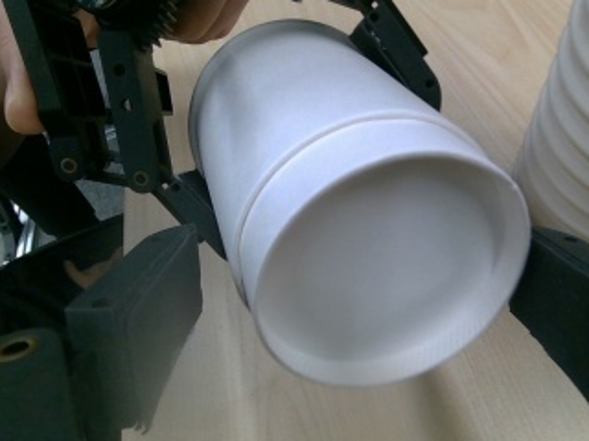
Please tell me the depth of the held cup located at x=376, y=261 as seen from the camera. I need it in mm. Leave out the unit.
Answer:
82
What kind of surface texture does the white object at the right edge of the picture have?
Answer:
It has a series of rounded ridges running around it.
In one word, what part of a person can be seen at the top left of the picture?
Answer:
Hand
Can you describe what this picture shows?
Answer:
A white cup is held tilted in a black gripper above a light wooden surface, with a ridged white object to the right and part of a person's hand at the top left.
